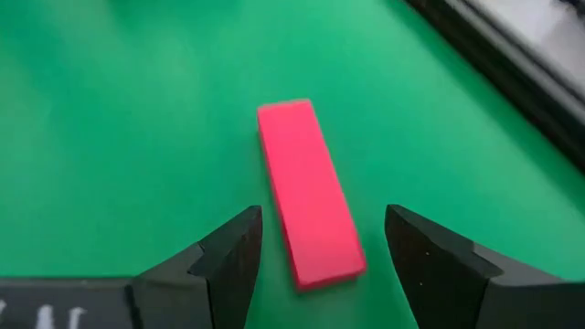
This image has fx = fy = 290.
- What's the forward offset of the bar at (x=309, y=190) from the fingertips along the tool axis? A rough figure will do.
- 1 centimetre
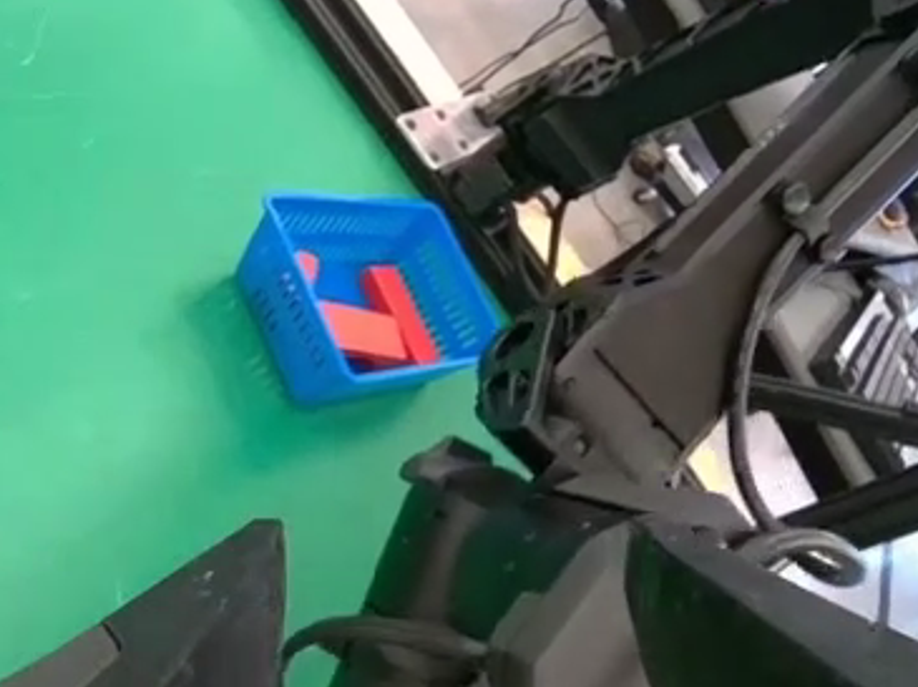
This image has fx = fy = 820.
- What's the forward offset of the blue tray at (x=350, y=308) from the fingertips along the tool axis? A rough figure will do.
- 37 centimetres
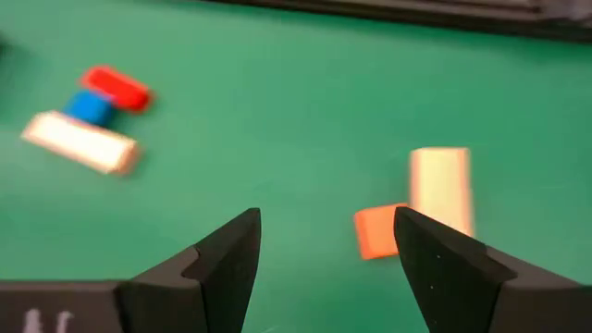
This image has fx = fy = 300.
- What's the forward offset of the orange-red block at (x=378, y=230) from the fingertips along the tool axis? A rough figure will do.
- 7 centimetres
